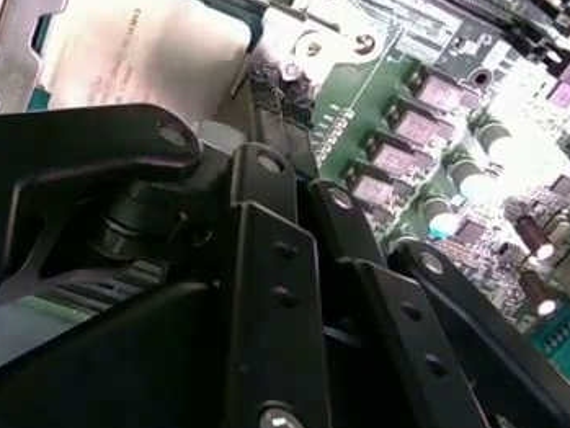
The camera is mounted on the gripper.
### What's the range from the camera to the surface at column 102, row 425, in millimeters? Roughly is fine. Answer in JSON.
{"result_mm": 63}

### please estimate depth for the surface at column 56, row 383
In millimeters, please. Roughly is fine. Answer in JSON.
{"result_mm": 64}

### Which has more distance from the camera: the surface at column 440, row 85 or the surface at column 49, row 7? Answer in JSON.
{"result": "surface at column 440, row 85"}

